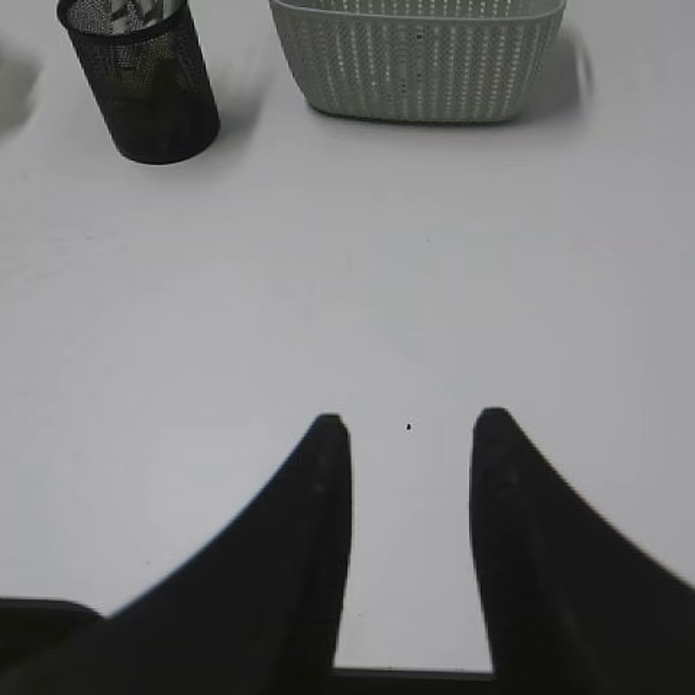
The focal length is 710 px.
Tell me how to nudge the arm so it's aiming right at the pen holder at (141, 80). Answer: left by 164mm; up by 25mm
How far is the pen holder in front of your fingers, counting only the direction they point? Answer: 375mm
